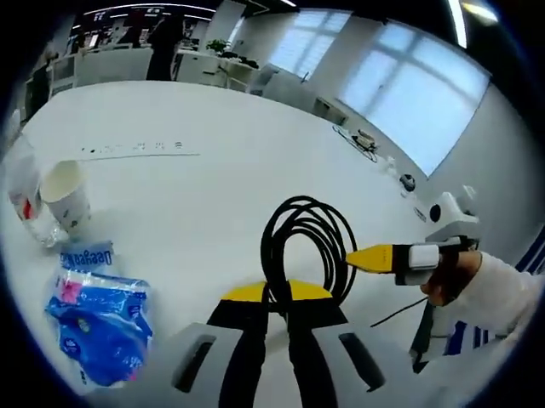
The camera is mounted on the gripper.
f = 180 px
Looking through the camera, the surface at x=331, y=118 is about 77.0 inches away.
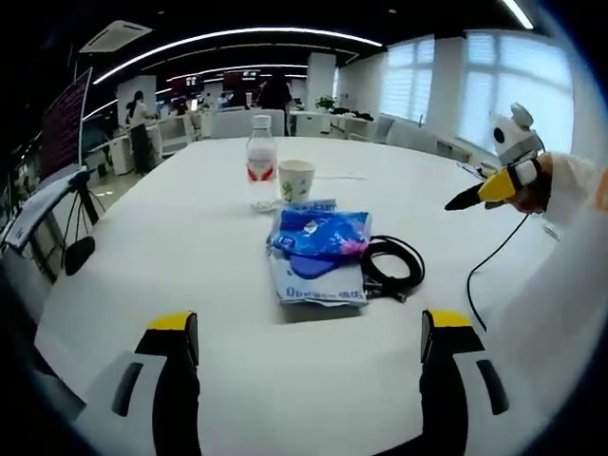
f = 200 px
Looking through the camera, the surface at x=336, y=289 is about 9.2 inches away.
